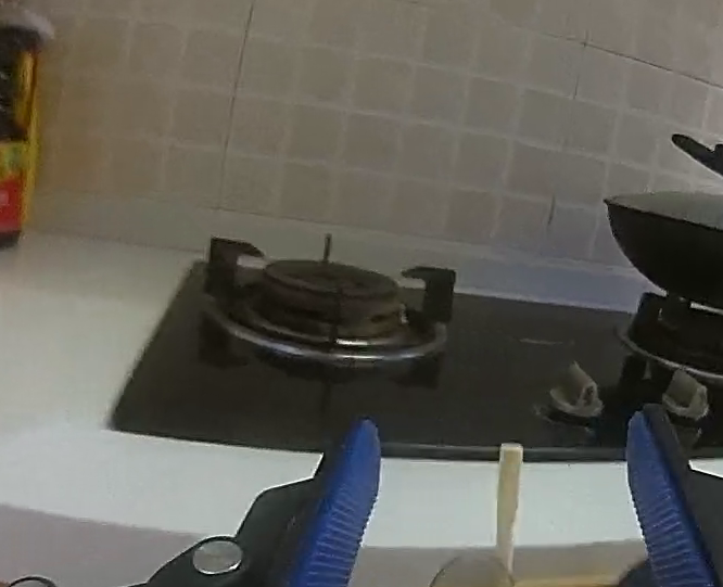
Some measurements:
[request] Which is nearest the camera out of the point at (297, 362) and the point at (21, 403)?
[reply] point at (21, 403)
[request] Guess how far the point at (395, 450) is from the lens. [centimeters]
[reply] 39.3
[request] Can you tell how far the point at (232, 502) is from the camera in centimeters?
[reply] 31.8
